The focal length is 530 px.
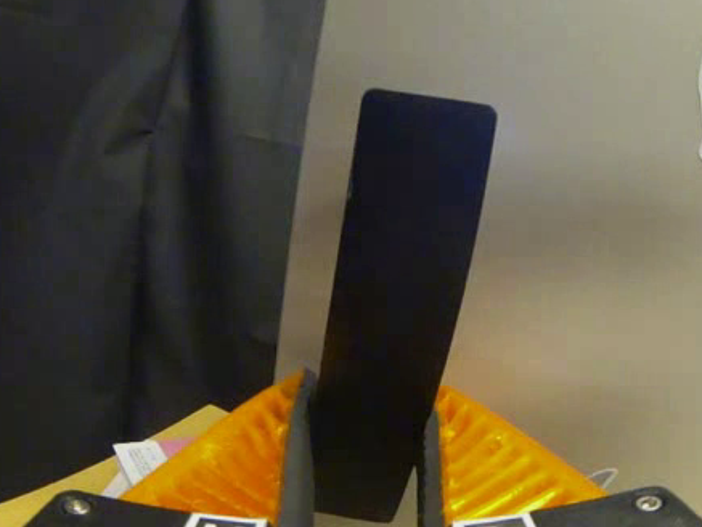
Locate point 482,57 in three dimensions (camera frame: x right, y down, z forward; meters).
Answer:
(0.038, -0.065, 0.129)

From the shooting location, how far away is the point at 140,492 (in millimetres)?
91

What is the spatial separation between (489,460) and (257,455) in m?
0.05

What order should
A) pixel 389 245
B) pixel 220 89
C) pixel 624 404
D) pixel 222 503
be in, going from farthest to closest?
pixel 220 89 > pixel 624 404 > pixel 389 245 > pixel 222 503

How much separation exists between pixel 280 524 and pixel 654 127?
142 millimetres

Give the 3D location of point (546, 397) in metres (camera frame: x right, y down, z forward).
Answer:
(0.062, 0.052, 0.153)

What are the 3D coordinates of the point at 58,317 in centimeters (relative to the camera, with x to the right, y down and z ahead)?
(-52.7, 13.9, 82.7)

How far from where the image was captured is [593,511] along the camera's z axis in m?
0.07

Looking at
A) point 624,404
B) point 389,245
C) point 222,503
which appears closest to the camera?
point 222,503

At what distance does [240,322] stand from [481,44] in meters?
0.86

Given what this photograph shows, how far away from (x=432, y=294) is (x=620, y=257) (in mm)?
61

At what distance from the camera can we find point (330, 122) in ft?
0.48

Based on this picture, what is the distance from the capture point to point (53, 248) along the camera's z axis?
2.631ft

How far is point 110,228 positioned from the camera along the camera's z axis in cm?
87.2

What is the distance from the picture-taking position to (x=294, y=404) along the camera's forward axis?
13.3 centimetres

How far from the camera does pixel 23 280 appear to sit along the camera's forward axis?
2.599 feet

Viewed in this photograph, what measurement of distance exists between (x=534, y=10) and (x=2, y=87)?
89.0 centimetres

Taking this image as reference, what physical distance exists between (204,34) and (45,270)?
58.5 centimetres

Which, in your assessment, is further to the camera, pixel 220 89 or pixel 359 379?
pixel 220 89

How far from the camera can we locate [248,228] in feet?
2.98

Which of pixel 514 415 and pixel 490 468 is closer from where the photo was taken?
pixel 490 468

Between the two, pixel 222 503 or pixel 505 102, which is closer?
pixel 222 503

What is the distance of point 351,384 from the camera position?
12.9cm
